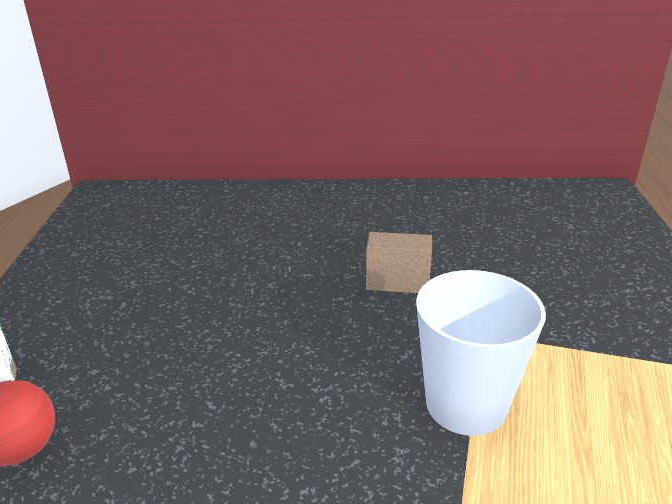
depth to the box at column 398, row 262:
621 mm.
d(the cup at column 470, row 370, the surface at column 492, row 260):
270 mm.
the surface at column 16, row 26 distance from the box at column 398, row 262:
2487 mm.
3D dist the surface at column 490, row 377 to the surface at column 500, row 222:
347 mm.
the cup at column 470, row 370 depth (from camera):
438 mm.
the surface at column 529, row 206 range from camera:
786 mm.
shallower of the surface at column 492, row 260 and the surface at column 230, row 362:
The surface at column 230, row 362.
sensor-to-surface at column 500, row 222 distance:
755 mm.
